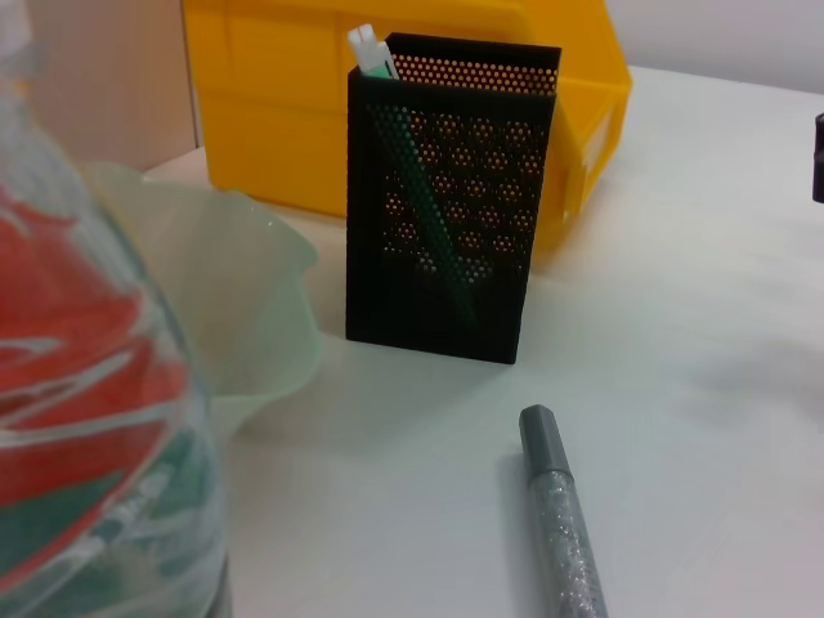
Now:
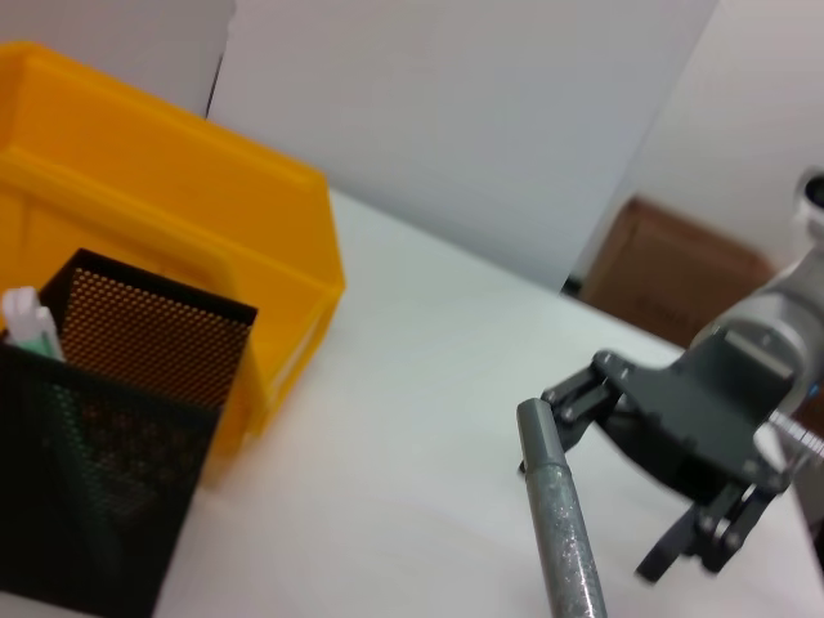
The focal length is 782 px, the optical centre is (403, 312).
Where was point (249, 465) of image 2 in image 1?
[570, 256]
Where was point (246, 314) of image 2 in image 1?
[550, 59]
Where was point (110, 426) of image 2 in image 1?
[453, 144]
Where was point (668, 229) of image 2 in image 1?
out of view
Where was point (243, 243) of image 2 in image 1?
hidden
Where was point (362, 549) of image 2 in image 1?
[706, 307]
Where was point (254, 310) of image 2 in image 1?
[557, 51]
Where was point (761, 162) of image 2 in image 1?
out of view
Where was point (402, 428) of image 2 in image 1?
[720, 220]
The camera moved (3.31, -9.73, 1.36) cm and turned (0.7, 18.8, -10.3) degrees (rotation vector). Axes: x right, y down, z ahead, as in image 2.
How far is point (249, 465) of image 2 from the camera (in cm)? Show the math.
Same point in image 1: (570, 256)
Lens distortion: small
Corrected for the turn = (570, 256) rotated by (-0.7, -18.8, 10.3) degrees = (318, 274)
Shift in y = 274 − 465 = -191 px
Pixels from centre = 274 − 312 = -38 px
Depth = (focal length × move down − pixels from centre × move ahead) / shift = (782 × (-9.73) − (-38) × 1.36) / (-191) = (-7608.86 − (-51.68)) / (-191) = -7557.18 / (-191) = 39.6 cm
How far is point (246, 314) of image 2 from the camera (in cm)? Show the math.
Same point in image 1: (550, 59)
Lens distortion: small
Corrected for the turn = (550, 59) rotated by (-0.7, -18.8, 10.3) degrees = (334, 80)
Shift in y = 80 − 314 = -234 px
Pixels from centre = 80 − 312 = -232 px
Depth = (focal length × move down − pixels from centre × move ahead) / shift = (782 × (-9.73) − (-232) × 1.36) / (-234) = (-7608.86 − (-315.52)) / (-234) = -7293.34 / (-234) = 31.2 cm
